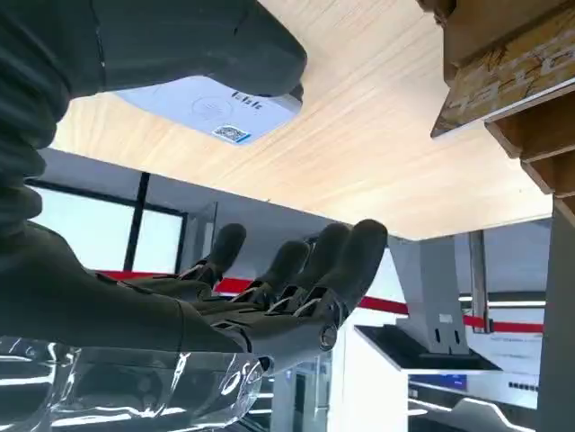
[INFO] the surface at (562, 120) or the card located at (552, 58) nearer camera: The card located at (552, 58).
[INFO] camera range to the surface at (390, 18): 0.21 m.
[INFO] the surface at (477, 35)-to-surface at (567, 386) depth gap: 0.08 m.
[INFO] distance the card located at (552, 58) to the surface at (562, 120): 0.06 m.
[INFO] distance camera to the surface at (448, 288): 1.40 m.
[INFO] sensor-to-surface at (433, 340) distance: 1.29 m.
